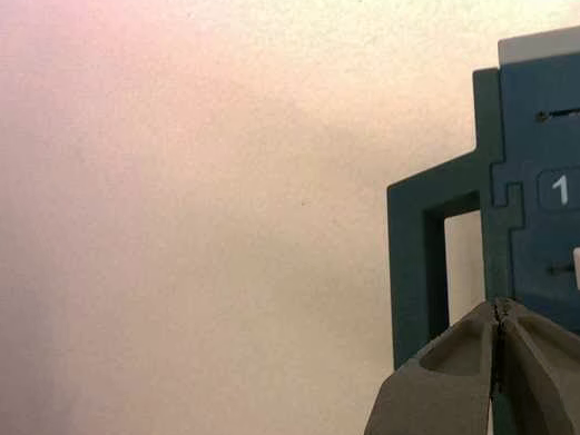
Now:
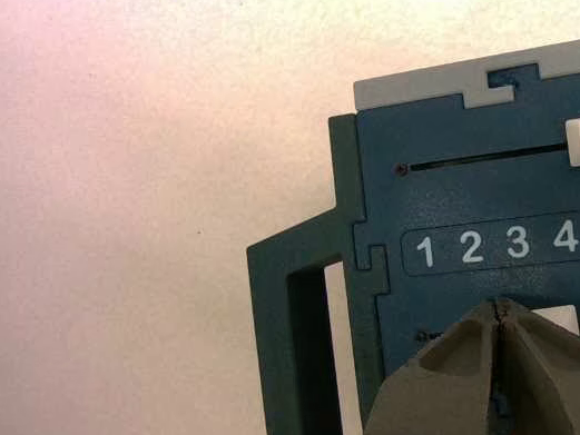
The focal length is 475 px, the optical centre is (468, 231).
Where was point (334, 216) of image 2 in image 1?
[473, 157]
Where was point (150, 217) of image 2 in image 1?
[259, 189]
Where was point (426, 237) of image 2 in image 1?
[562, 176]
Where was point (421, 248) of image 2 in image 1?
[557, 186]
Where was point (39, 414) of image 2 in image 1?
[136, 371]
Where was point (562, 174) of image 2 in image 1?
out of view
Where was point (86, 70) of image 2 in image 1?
[214, 58]
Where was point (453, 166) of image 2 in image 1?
out of view
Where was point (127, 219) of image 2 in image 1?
[237, 190]
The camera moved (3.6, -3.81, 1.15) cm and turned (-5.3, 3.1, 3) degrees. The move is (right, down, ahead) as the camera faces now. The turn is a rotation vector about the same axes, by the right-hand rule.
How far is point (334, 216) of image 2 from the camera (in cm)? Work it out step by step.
Same point in image 1: (473, 157)
Lens distortion: small
Without the rotation = (473, 157) rotated by (5.3, -3.1, -3) degrees = (442, 112)
Shift in x = 442 - 334 = 108 px
Pixels from centre = 442 - 468 = -26 px
Depth = (focal length * move right - pixels from centre * move ahead) / shift = (475 * 3.6 - (-26) * 1.15) / 108 = (1710 - (-29.9)) / 108 = 1739.9 / 108 = 16.1 cm
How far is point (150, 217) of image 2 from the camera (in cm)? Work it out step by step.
Same point in image 1: (259, 189)
Lens distortion: small
Without the rotation = (259, 189) rotated by (5.3, -3.1, -3) degrees = (222, 155)
Shift in x = 222 - 150 = 72 px
Pixels from centre = 222 - 468 = -246 px
Depth = (focal length * move right - pixels from centre * move ahead) / shift = (475 * 3.6 - (-246) * 1.15) / 72 = (1710 - (-282.9)) / 72 = 1992.9 / 72 = 27.7 cm
